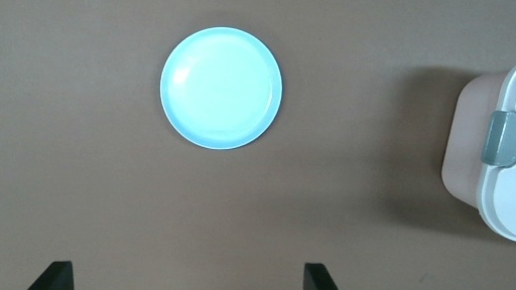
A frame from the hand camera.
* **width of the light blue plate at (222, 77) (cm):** 18.5
